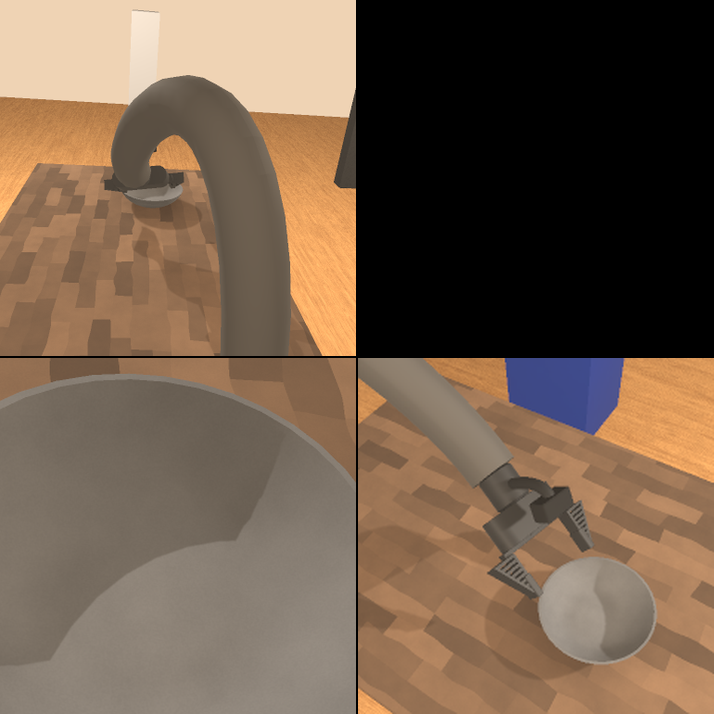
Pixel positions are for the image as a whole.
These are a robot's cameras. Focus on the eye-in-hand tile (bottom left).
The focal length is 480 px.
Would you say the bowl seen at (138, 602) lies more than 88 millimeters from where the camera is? Yes
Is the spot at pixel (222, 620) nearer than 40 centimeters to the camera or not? Yes
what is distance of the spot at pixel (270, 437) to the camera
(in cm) 17.8
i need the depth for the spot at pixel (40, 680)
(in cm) 14.1
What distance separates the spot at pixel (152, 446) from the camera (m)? 0.185
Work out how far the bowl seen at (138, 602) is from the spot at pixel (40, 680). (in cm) 3.9
